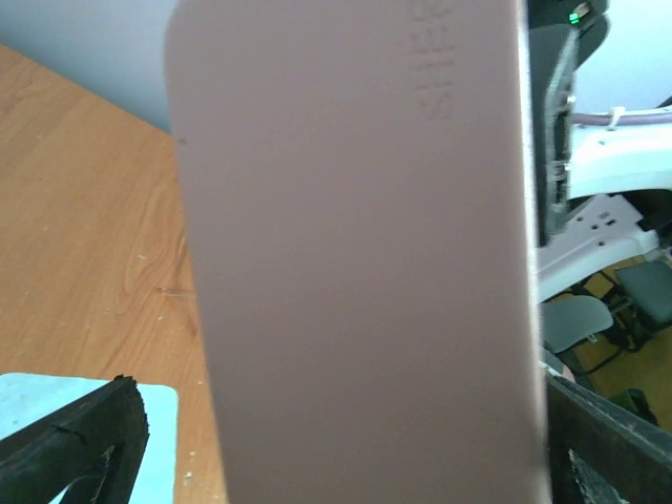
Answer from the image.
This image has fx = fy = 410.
nearest to cam (the surface at (124, 356)|the surface at (528, 434))	The surface at (528, 434).
measured depth of the surface at (117, 370)	35 centimetres.
farther one between the surface at (580, 80) and the surface at (612, 198)	The surface at (580, 80).
the surface at (133, 426) distance from lens	9 centimetres.
d(the surface at (528, 434), the surface at (133, 426))	8 centimetres.
depth to the surface at (632, 156)	29 centimetres.
range the surface at (580, 80) to the surface at (124, 356)	72 centimetres.
spatial distance the surface at (117, 370) to the surface at (612, 198)	49 centimetres.
